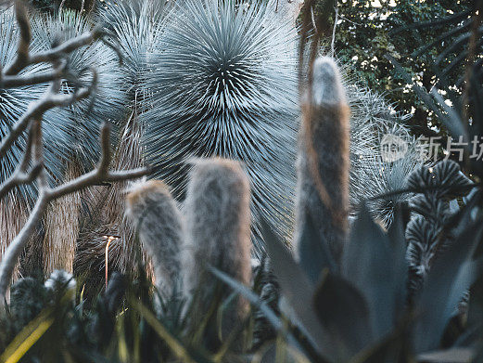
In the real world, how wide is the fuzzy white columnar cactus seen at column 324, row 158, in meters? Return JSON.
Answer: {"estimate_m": 0.18}
